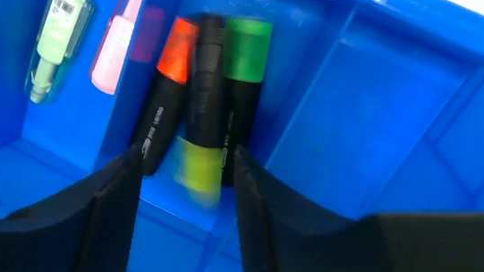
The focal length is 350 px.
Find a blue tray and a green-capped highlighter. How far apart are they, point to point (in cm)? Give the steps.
Blue tray: at (372, 122), depth ~ 20.4 cm
Green-capped highlighter: at (249, 36), depth ~ 18.7 cm
Gap in the image plane ~ 8.8 cm
Depth gap = 20.4 - 18.7 = 1.7 cm
Straight-line distance = sqrt(gap in the image plane**2 + depth gap**2) = sqrt(8.8**2 + 1.7**2) = 9.0 cm
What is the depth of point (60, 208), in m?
0.082
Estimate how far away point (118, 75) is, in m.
0.214
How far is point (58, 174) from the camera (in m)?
0.247
